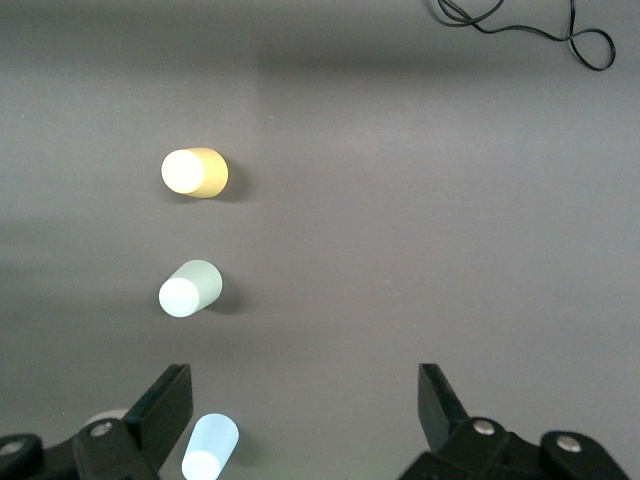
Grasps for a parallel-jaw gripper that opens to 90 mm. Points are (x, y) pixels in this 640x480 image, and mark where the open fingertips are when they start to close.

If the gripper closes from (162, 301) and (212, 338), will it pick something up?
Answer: No

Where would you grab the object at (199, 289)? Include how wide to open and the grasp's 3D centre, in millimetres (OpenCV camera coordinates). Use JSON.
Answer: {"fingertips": [[169, 268], [206, 313]], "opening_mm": 80, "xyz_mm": [-187, 69, 537]}

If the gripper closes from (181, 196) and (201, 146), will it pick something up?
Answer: Yes

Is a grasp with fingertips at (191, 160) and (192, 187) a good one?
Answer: No

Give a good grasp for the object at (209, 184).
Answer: [[193, 202], [196, 144]]

